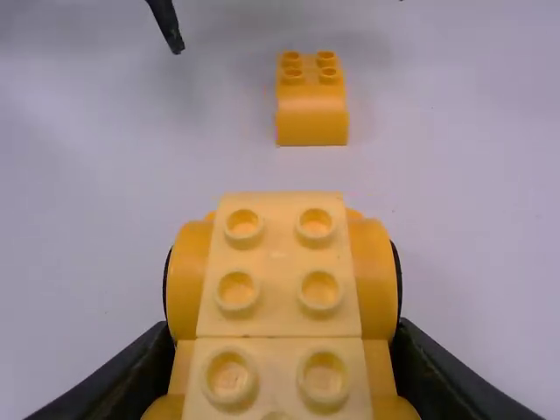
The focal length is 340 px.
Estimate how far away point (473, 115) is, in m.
0.174
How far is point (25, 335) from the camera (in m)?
0.108
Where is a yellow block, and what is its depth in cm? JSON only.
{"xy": [243, 378], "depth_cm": 6.2}
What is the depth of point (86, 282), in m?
0.120
